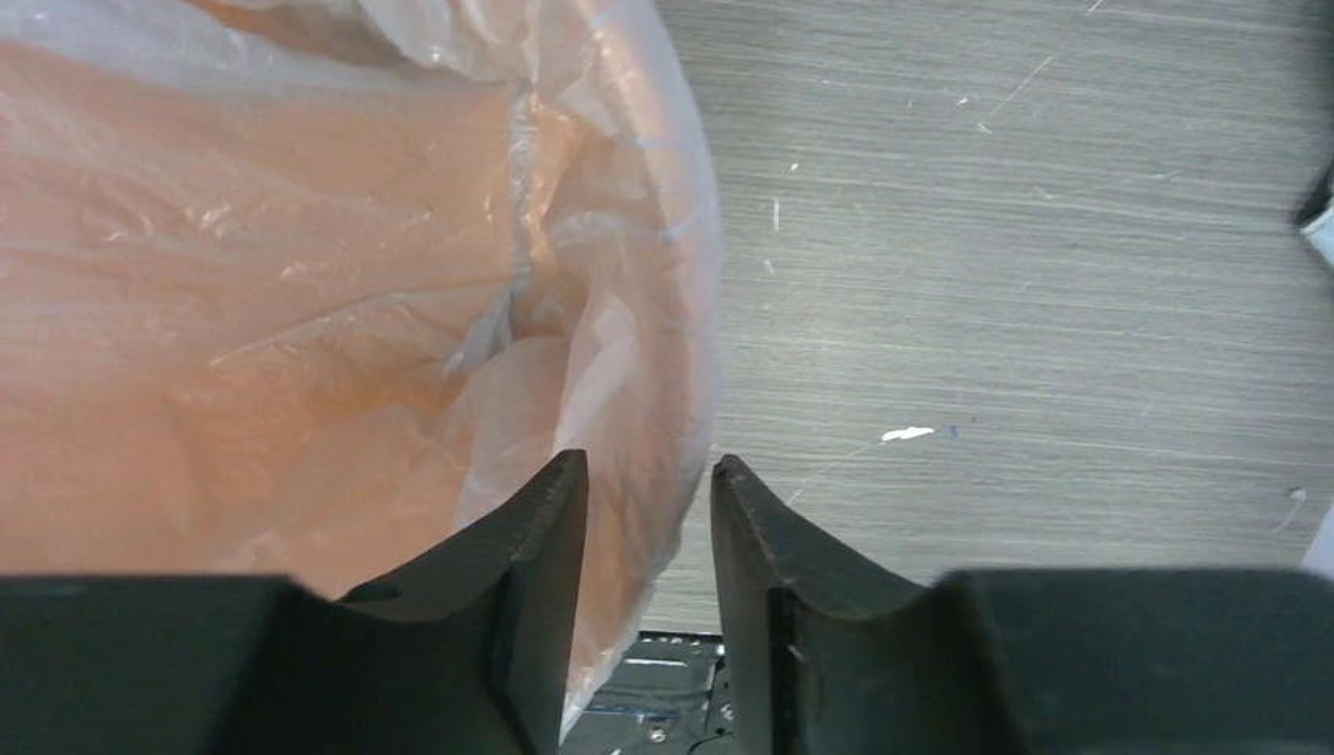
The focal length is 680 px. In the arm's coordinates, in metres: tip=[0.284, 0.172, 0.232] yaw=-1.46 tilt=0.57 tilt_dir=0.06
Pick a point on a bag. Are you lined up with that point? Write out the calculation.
Bag: pixel (359, 205)
Spot straight below the gripper: (639, 294)
Offset right in the picture: about -0.129 m
Offset up in the picture: about 0.049 m
Picture right, in the arm's axes = (cos(yaw), sin(yaw)) = (cos(-1.46), sin(-1.46)) = (0.111, -0.994)
Picture up, in the arm's axes = (-sin(yaw), cos(yaw)) = (0.994, 0.111)
Move = offset right * picture right + offset up * picture up = -0.129 * (0.111, -0.994) + 0.049 * (0.994, 0.111) = (0.034, 0.134) m
Target = tip + move = (0.284, 0.172) + (0.034, 0.134) = (0.318, 0.306) m
Length of the move = sqrt(0.034^2 + 0.134^2) = 0.138 m
Lined up (within 0.02 m)? 0.138 >= 0.02, so no
